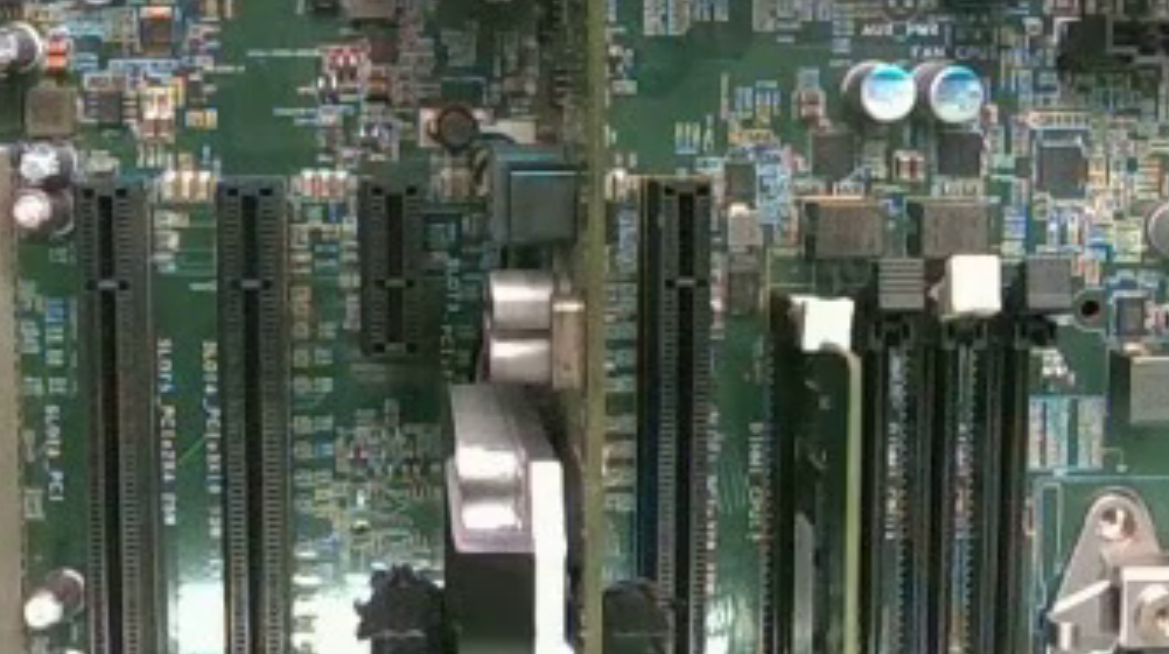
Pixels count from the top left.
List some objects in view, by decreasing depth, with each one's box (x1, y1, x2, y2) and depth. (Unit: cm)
silver cylindrical capacitor: [914, 63, 987, 126]; 19.9 cm
silver cylindrical capacitor: [844, 63, 917, 126]; 19.8 cm

